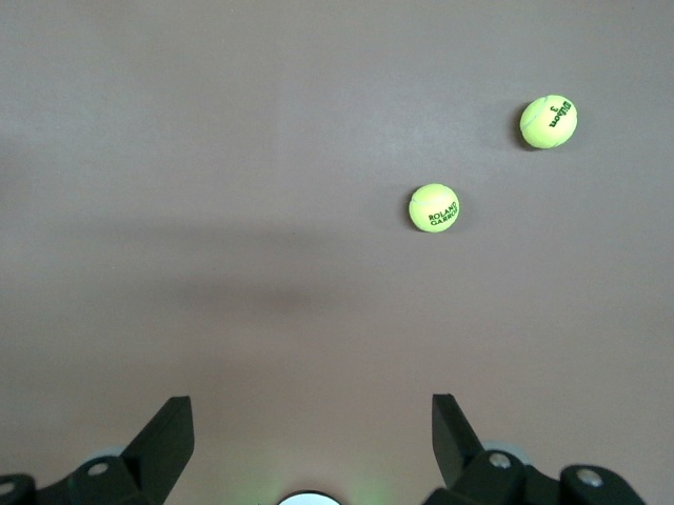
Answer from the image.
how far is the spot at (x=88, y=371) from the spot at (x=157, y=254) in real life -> 24.4 cm.
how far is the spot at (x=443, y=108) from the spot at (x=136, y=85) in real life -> 44.6 cm.
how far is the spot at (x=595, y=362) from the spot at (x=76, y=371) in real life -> 85.3 cm.
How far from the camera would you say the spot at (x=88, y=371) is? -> 67.7 cm.
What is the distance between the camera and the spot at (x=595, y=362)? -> 64.8 cm.
